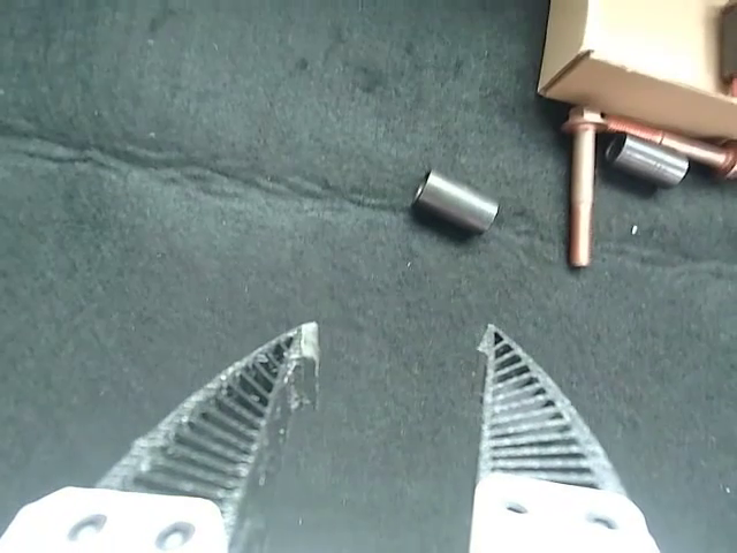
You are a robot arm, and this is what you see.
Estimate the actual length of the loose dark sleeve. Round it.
3cm

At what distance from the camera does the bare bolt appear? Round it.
24cm

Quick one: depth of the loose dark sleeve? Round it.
22cm

